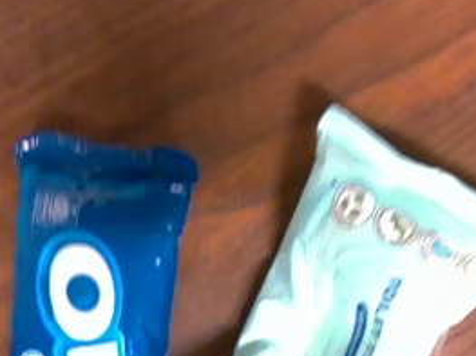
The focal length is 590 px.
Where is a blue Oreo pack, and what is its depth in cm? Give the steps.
Position in the image: (104, 194)
Edges: (13, 334), (166, 346)
Apparent size = √((166 - 13)² + (346 - 334)²) = 153 px
Physical size ≈ 4.7 cm
Depth = focal length · physical size / apparent size = 590 · 4.7 / 153 = 18.1 cm
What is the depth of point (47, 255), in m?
0.181
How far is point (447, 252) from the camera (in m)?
0.196
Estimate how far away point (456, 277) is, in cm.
19.8
